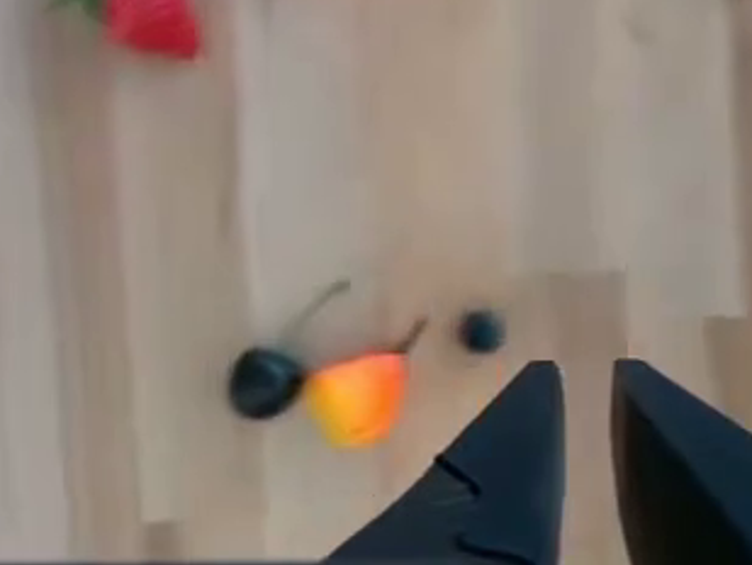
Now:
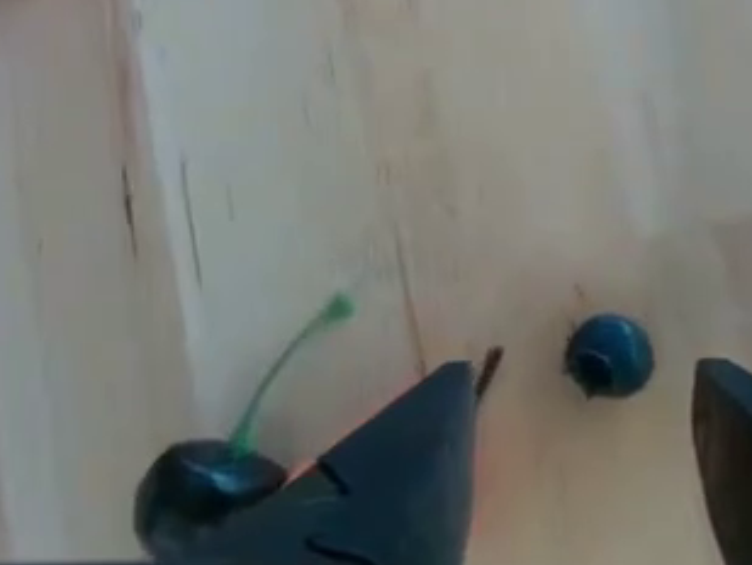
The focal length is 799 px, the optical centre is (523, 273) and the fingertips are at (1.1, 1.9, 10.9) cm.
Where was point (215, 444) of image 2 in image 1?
[274, 351]
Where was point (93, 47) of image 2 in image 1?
[215, 116]
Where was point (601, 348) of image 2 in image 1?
[478, 328]
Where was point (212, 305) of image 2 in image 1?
[266, 273]
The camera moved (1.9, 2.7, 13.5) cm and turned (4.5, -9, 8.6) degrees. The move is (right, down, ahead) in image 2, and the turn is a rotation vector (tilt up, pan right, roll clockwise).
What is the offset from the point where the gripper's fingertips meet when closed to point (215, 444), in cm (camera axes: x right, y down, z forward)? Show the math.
Match in image 1: (274, 351)
Lens distortion: small
Without the rotation = (274, 351) rotated by (-4.5, 9, -8.6) degrees = (422, 438)
Parallax in x = 422 - 215 = 207 px
Pixels from centre = 422 - 523 = -101 px
Depth = (focal length * move right - pixels from centre * move ahead) / parallax = (799 * 1.9 - (-101) * 13.5) / 207 = (1518.1 - (-1363.5)) / 207 = 2881.6 / 207 = 13.9 cm
Right of the camera = (x - centre x) * depth / focal length = (215 - 523) * 13.9 / 799 = -5.4 cm
Down from the camera = (y - centre y) * depth / focal length = (444 - 273) * 13.9 / 799 = 3.0 cm
From the fingertips = (right, down, depth) - fingertips = (-5.4, 3.0, 13.9) - (1.1, 1.9, 10.9) = (-6.5, 1.1, 3.0) cm
Would closing now pinch that exact spot? no
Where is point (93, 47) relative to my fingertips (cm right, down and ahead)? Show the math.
Match in image 1: (215, 116)
Lens distortion: small
Without the rotation = (215, 116) rotated by (-4.5, 9, -8.6) degrees = (340, 222)
Parallax in x = 340 - 93 = 247 px
Pixels from centre = 340 - 523 = -183 px
Depth = (focal length * move right - pixels from centre * move ahead) / parallax = (799 * 1.9 - (-183) * 13.5) / 247 = (1518.1 - (-2470.5)) / 247 = 3988.6 / 247 = 16.1 cm
Right of the camera = (x - centre x) * depth / focal length = (93 - 523) * 16.1 / 799 = -8.7 cm
Down from the camera = (y - centre y) * depth / focal length = (47 - 273) * 16.1 / 799 = -4.6 cm
From the fingertips = (right, down, depth) - fingertips = (-8.7, -4.6, 16.1) - (1.1, 1.9, 10.9) = (-9.8, -6.5, 5.2) cm
Would closing now pinch that exact spot? no
